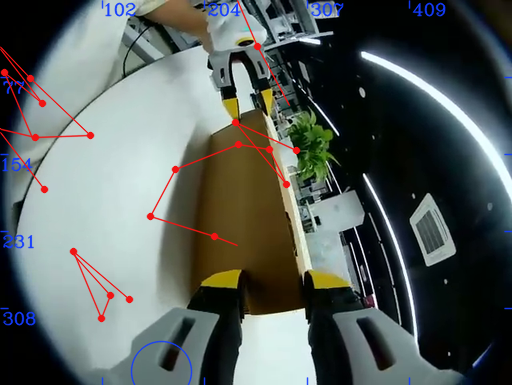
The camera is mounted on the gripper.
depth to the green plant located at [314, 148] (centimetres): 75.7
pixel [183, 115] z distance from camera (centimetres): 22.0
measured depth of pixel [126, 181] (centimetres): 10.9
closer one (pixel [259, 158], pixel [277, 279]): pixel [277, 279]
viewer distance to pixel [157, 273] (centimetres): 11.1
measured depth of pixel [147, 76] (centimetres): 14.3
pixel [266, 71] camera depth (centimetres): 22.8
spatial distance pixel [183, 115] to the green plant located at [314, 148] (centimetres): 65.1
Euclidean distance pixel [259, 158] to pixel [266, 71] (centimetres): 17.0
